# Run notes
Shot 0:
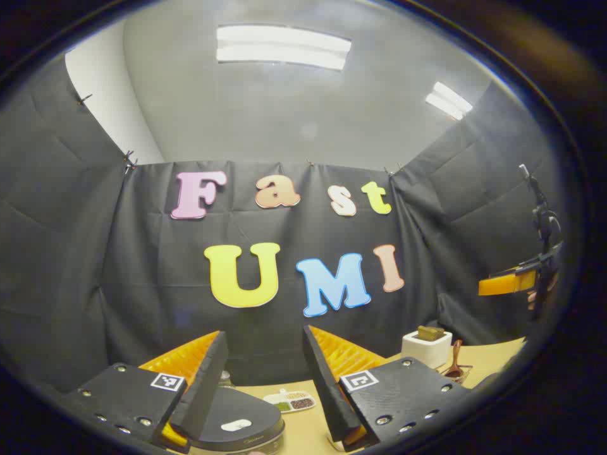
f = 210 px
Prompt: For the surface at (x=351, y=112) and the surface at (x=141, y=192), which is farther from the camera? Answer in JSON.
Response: {"result": "surface at (x=351, y=112)"}

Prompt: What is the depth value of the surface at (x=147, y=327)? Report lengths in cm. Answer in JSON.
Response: {"result_cm": 57}

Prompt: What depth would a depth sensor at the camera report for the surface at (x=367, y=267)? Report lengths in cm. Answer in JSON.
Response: {"result_cm": 112}

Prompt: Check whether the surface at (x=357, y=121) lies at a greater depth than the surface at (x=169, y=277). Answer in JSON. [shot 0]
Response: {"result": true}

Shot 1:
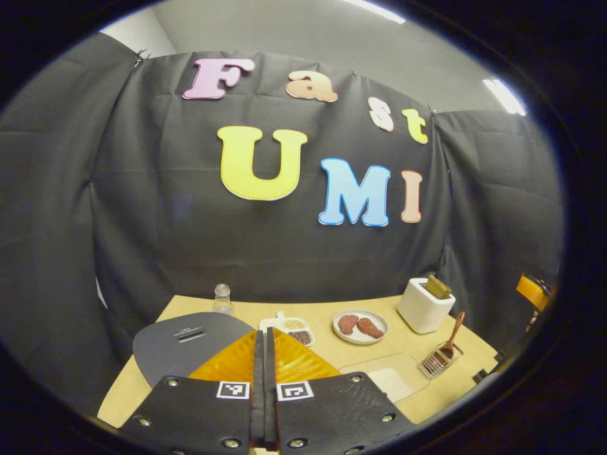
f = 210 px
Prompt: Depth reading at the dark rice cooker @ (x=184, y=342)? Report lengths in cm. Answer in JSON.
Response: {"result_cm": 23}

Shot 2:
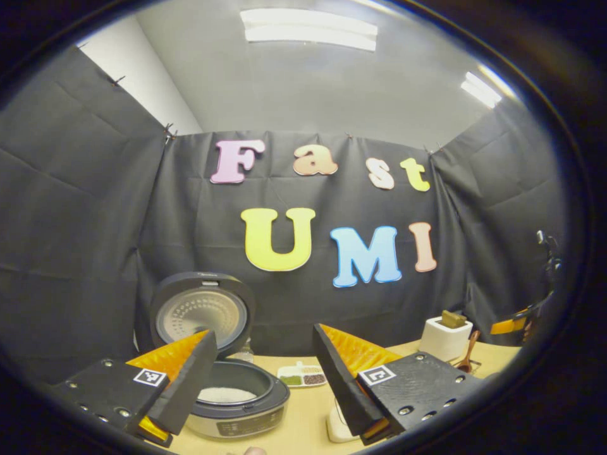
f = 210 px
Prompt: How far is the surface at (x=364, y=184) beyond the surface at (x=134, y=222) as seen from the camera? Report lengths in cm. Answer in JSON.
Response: {"result_cm": 42}

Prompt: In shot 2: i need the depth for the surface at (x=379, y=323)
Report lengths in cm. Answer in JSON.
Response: {"result_cm": 90}

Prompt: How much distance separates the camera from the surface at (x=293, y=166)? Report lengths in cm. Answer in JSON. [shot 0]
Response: {"result_cm": 137}

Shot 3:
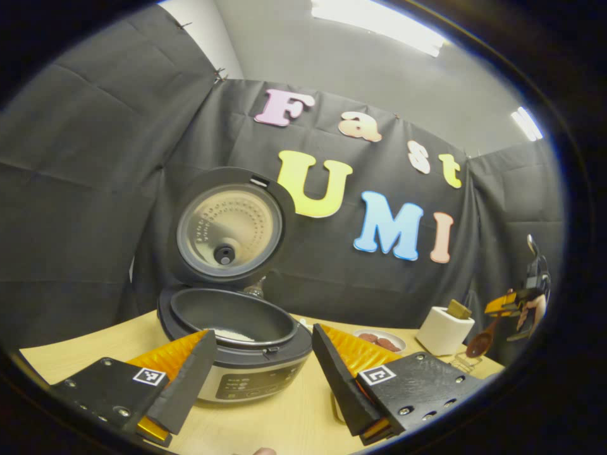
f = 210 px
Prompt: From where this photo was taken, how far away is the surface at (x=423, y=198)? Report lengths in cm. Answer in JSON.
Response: {"result_cm": 104}

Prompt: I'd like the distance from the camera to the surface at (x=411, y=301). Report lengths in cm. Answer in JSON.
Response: {"result_cm": 97}

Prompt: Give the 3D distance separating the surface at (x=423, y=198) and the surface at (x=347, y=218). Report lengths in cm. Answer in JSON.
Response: {"result_cm": 55}

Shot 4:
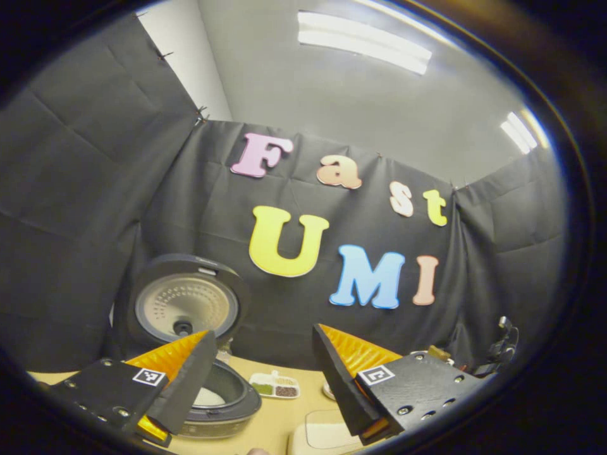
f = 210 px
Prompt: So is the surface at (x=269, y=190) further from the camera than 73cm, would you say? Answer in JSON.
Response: {"result": true}

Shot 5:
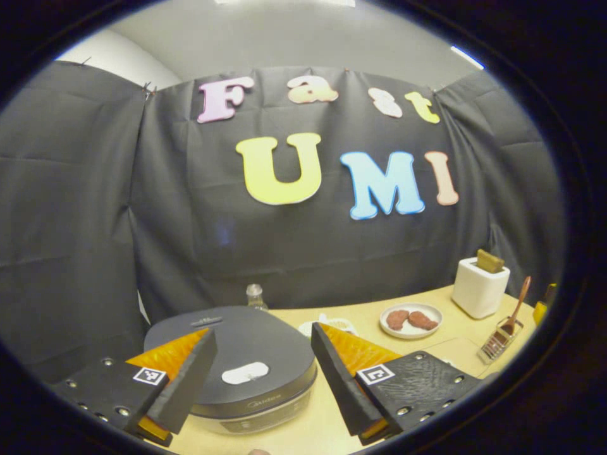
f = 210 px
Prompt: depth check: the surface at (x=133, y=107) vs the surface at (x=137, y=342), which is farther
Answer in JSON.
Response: {"result": "surface at (x=133, y=107)"}

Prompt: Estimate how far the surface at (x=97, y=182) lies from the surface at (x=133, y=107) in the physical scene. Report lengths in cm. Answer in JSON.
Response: {"result_cm": 62}

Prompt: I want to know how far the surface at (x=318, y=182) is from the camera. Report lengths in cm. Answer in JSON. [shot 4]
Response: {"result_cm": 109}

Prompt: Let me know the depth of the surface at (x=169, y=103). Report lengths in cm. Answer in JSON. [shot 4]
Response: {"result_cm": 76}

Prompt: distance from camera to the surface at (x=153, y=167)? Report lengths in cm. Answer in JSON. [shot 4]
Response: {"result_cm": 77}

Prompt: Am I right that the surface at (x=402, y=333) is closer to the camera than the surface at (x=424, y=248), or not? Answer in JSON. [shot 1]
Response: {"result": true}

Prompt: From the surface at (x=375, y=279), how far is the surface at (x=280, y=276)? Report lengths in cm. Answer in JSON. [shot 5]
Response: {"result_cm": 43}

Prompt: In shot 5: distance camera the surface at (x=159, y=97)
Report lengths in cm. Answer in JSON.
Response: {"result_cm": 72}

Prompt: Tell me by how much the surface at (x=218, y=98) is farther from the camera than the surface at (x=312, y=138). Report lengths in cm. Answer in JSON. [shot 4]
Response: {"result_cm": 64}

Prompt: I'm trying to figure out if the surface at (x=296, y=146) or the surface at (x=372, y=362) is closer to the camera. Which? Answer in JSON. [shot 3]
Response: {"result": "surface at (x=372, y=362)"}

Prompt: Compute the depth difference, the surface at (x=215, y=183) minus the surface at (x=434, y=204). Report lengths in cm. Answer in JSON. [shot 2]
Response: {"result_cm": -22}

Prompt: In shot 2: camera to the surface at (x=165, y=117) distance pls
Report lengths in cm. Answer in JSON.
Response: {"result_cm": 147}

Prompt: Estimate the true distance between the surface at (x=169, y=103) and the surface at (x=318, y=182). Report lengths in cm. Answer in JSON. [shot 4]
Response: {"result_cm": 104}

